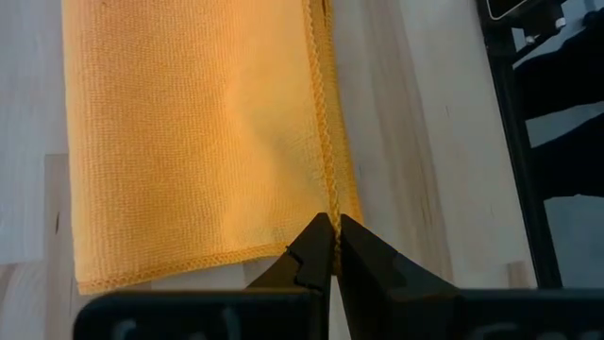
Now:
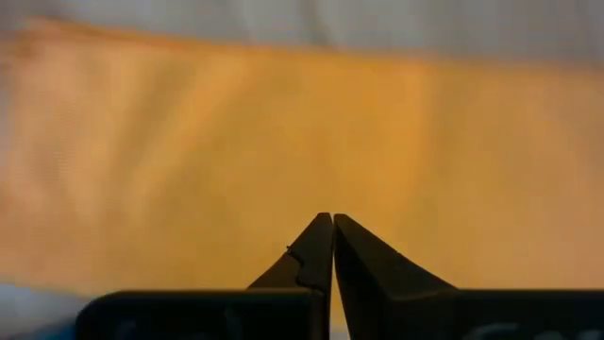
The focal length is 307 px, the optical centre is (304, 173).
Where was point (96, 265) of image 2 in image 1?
out of view
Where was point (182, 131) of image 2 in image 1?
out of view
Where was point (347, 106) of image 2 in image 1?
out of view
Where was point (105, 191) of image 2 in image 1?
out of view
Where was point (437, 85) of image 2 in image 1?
out of view
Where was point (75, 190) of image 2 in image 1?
out of view
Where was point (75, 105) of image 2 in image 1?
out of view
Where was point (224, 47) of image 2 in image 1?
out of view
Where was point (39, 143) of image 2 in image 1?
out of view
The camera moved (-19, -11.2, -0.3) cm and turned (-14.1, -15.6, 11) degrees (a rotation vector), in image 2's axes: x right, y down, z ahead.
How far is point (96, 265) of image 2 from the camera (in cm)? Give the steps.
Match in image 1: out of view, so can't triangulate
Depth ≈ 17.2 cm
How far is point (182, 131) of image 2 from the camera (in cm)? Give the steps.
Match in image 1: out of view, so can't triangulate
Depth ≈ 16.6 cm
